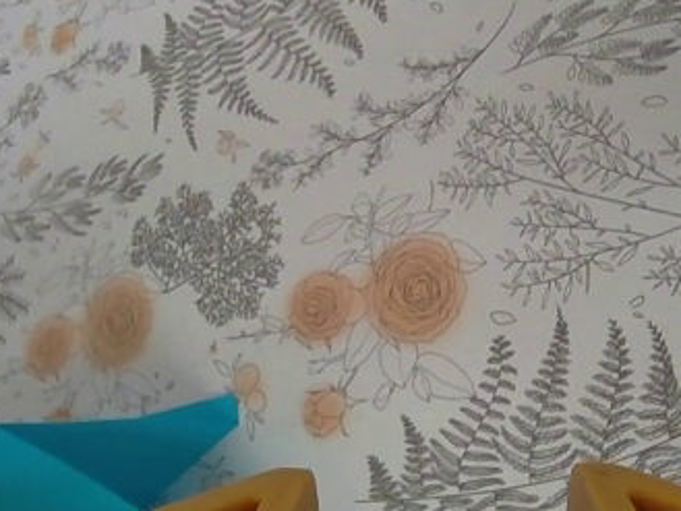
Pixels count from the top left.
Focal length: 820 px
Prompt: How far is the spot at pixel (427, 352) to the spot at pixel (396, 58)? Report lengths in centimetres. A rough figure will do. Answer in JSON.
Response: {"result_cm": 12}

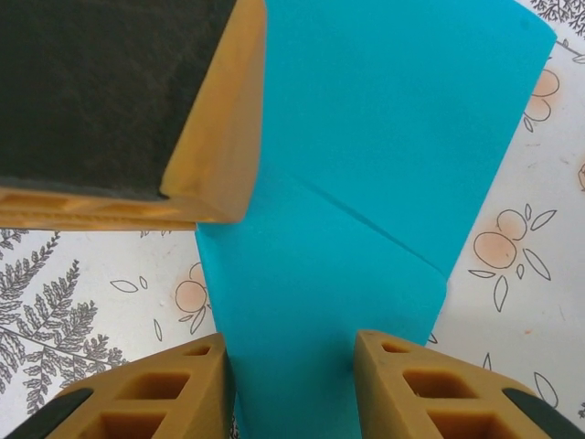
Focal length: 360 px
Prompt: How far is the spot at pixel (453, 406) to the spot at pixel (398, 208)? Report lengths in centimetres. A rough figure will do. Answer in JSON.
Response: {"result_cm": 6}

